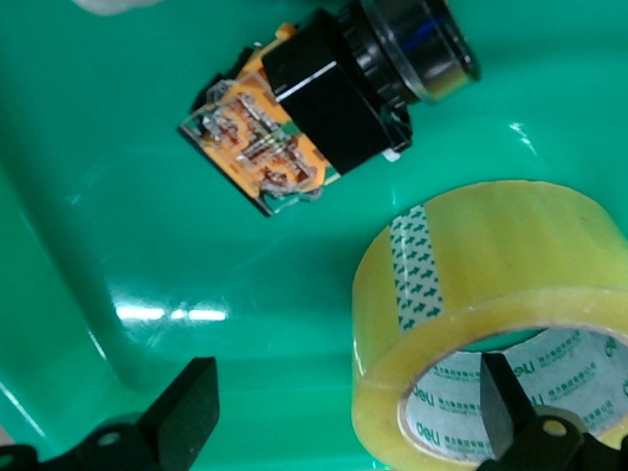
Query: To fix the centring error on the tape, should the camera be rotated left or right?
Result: right
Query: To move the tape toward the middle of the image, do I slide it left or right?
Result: left
